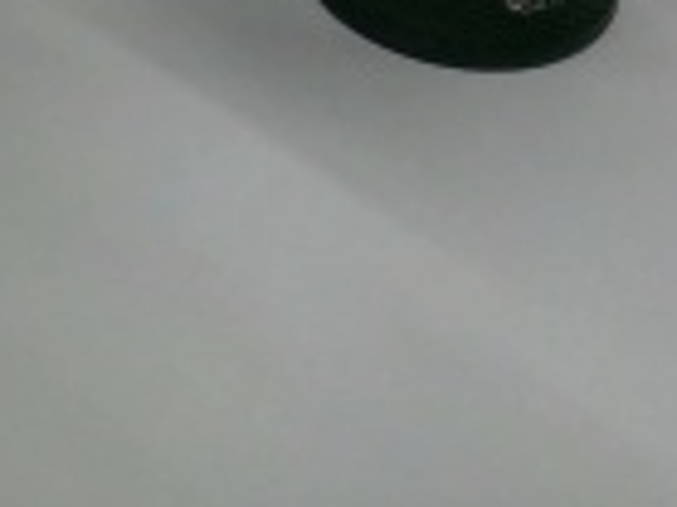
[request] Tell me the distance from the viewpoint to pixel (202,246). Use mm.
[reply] 210
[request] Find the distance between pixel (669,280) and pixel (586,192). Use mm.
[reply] 26
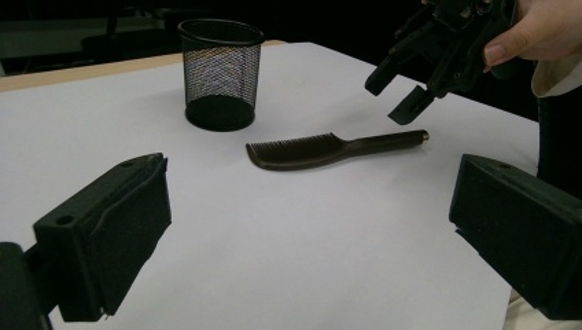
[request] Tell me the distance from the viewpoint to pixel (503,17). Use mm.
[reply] 244
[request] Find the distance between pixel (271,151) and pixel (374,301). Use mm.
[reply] 170
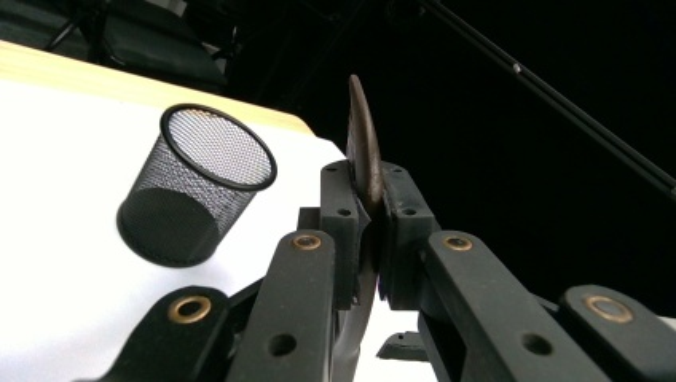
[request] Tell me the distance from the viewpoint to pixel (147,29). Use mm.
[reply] 1004
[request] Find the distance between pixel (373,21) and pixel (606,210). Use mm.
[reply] 1041
